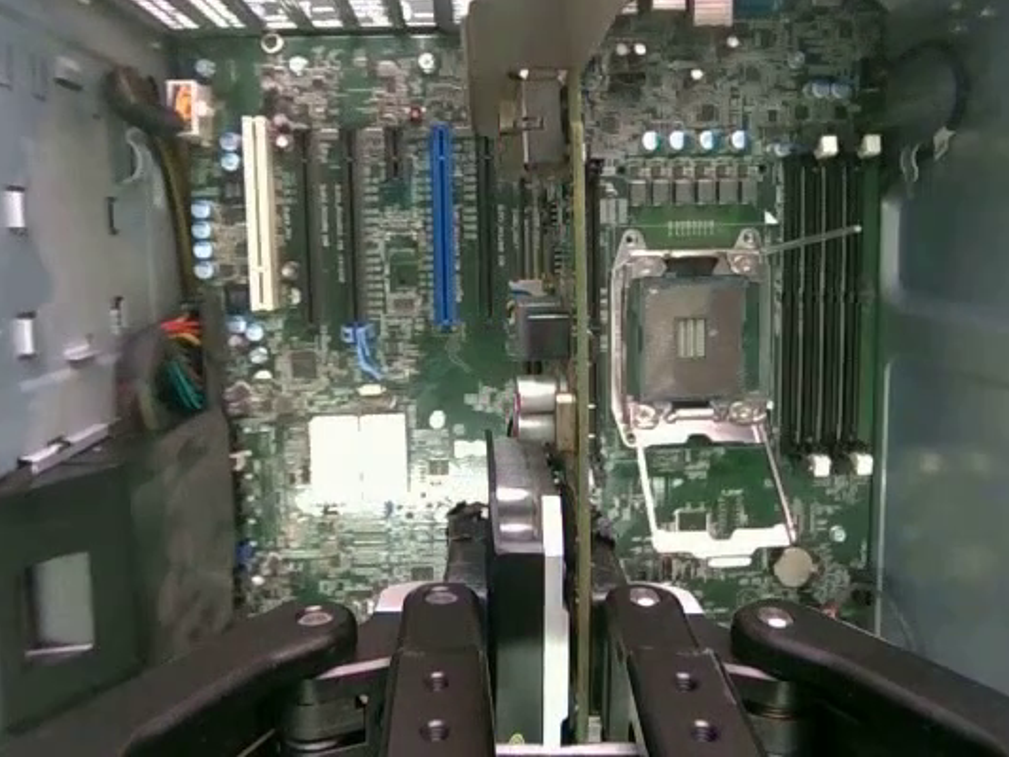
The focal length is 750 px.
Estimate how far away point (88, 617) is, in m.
0.226
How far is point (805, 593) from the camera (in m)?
0.367
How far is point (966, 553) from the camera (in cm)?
29.5
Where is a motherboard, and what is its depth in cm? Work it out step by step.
Position in the image: (387, 269)
Edges: (230, 348), (873, 291)
Size in pixels = √((873 − 230)² + (348 − 291)²) = 646 px
Actual size ≈ 30.4 cm
Depth = focal length × actual size / size in pixels = 750 × 30.4 / 646 = 35.3 cm
